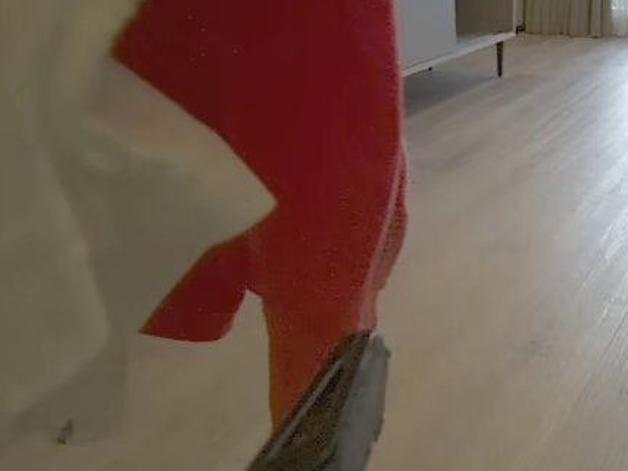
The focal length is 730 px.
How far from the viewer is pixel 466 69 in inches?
112.15

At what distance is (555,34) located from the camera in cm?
364.5

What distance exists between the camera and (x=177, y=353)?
3.752ft

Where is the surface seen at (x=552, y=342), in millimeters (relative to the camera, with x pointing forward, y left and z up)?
(1041, -346, -162)

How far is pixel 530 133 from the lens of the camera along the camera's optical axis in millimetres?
2032

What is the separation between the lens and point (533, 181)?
1.66 m

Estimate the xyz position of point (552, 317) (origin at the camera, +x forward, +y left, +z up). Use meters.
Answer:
(1.105, -0.367, -0.132)

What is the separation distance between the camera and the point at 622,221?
139.4 centimetres

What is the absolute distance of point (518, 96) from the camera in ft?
8.02

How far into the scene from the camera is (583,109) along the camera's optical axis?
2241mm

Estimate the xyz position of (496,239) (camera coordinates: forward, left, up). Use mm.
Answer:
(1397, -349, -10)

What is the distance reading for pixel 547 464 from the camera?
0.81 m
